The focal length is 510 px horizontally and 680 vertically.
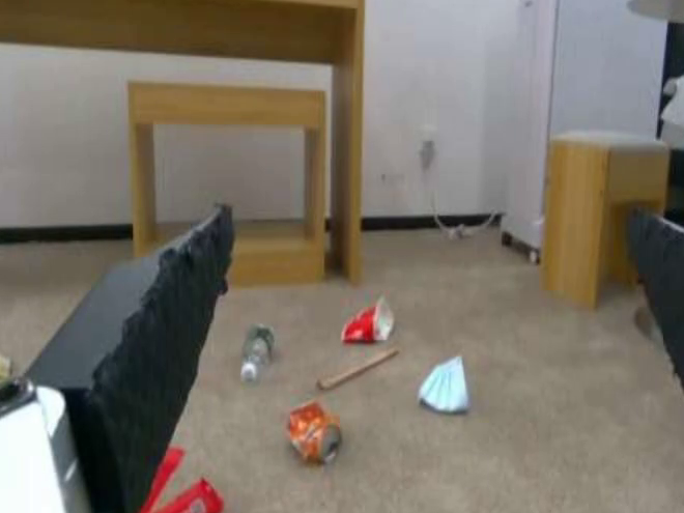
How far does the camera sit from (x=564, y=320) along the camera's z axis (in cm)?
139.6

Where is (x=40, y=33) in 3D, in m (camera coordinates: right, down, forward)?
(-0.933, -0.524, 1.629)

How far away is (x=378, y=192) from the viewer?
2263mm

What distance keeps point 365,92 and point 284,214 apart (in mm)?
531

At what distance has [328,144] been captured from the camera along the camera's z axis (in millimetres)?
2148

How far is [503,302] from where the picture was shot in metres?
1.520

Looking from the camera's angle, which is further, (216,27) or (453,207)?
(453,207)

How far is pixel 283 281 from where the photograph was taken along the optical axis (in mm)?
1614

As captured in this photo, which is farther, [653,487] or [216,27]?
[216,27]

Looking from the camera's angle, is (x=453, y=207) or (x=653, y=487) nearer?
(x=653, y=487)

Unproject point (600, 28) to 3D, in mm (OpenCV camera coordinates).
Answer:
(958, -633, 1731)

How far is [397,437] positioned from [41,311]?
1.035m

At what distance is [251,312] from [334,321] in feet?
0.775

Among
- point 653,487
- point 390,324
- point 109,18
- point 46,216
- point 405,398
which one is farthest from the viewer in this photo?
point 46,216

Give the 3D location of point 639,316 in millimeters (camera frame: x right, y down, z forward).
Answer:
(902, 138, 1424)

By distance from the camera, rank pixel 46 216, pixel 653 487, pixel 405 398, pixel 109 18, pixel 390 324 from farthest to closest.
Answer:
pixel 46 216
pixel 109 18
pixel 390 324
pixel 405 398
pixel 653 487

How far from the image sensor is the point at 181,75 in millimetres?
2015

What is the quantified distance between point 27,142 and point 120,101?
0.339m

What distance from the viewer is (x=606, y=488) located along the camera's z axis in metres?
0.798

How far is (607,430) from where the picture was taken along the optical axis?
0.939 m

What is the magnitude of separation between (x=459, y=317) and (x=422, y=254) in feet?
1.816

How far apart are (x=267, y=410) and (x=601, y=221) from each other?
1.071m

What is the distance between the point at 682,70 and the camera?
8.109 feet
